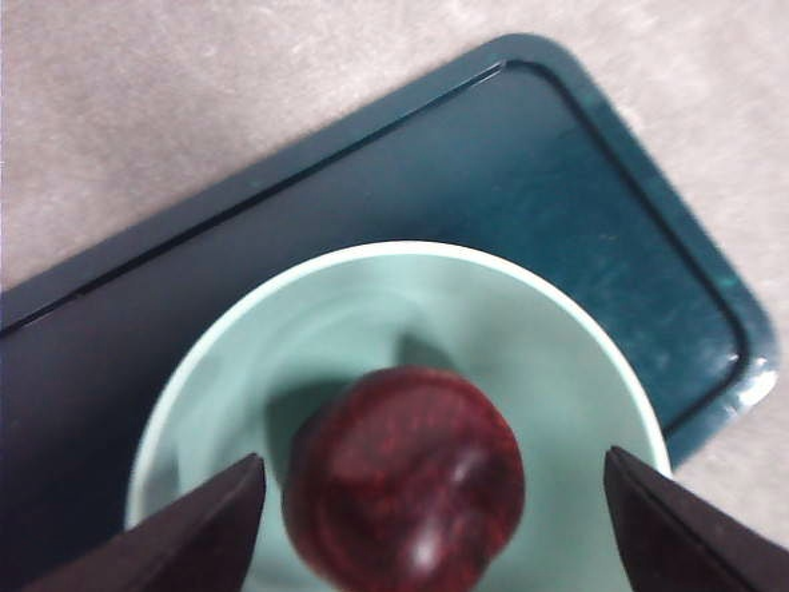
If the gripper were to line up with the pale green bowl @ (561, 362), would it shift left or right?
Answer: Right
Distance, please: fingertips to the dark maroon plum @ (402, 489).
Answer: 0.017 m
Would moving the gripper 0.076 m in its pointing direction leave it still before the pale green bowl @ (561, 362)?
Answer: No
